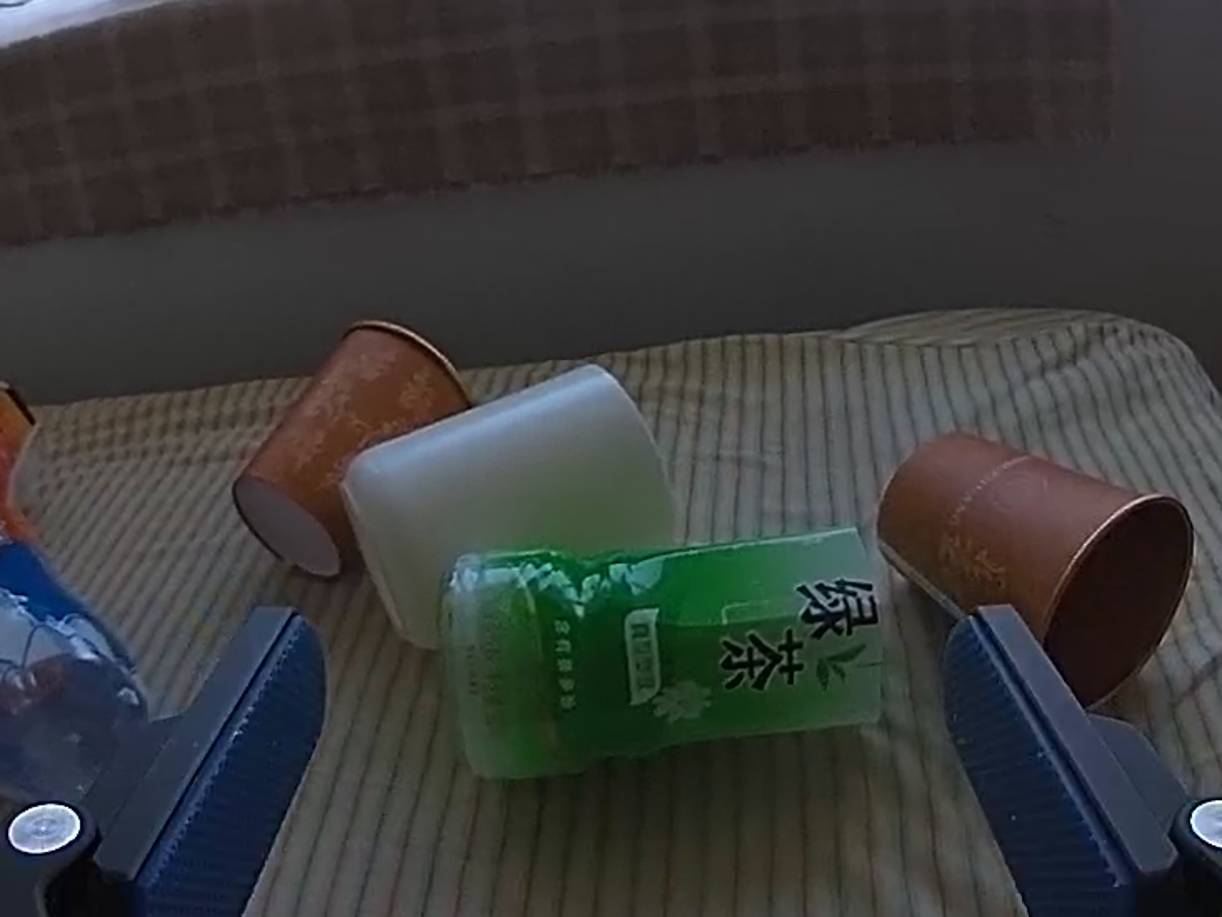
> After rotating this photo by 180 degrees, is the white cup at <557, 462> to the right or left of the brown paper cup at <984, 522>?
[A] right
[B] left
[A]
> Which way should the camera turn, right or left, for the brown paper cup at <984, 522> to leave the frame before whatever is at the centre of the current view does?
[A] right
[B] left
[B]
> If the robot must leave behind whichever item appears nearer the bottom of the photo, which of the white cup at <557, 462> or the green tea bottle at <567, 657> does it take?
[A] the white cup
[B] the green tea bottle
[A]
